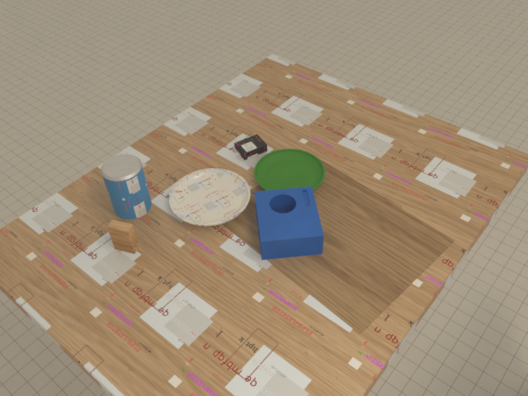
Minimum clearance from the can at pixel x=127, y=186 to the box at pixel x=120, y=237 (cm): 5.3 centimeters
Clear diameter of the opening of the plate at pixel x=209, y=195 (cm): 15.1 centimeters
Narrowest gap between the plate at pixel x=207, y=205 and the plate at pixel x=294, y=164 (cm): 1.9 centimeters
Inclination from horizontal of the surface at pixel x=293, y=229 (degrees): 0°
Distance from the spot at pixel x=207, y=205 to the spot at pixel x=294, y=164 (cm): 21.2 centimeters
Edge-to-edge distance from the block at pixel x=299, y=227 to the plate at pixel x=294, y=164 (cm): 1.3 centimeters
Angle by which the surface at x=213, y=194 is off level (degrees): 0°
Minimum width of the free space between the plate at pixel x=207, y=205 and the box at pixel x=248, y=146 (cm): 6.0 centimeters
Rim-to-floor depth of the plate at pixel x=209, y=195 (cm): 1.3 centimeters
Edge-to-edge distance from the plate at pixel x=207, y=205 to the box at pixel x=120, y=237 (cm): 8.7 centimeters
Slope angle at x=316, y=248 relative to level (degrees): 90°
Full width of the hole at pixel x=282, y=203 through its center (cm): 4.9 centimeters
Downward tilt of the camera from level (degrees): 45°
